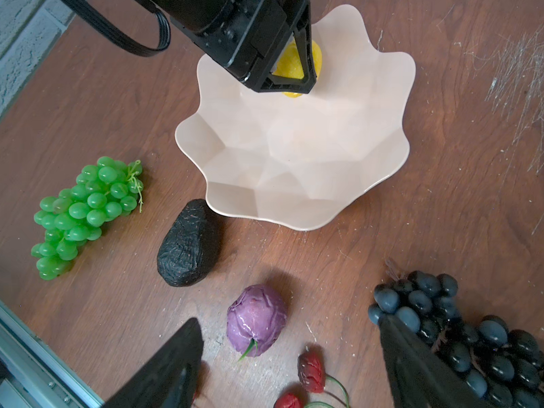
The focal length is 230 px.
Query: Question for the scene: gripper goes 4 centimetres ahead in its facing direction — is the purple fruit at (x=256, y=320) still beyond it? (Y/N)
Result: Y
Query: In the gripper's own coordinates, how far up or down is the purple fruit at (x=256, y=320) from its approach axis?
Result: 9.5 centimetres down
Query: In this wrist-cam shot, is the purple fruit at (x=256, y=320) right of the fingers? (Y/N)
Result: N
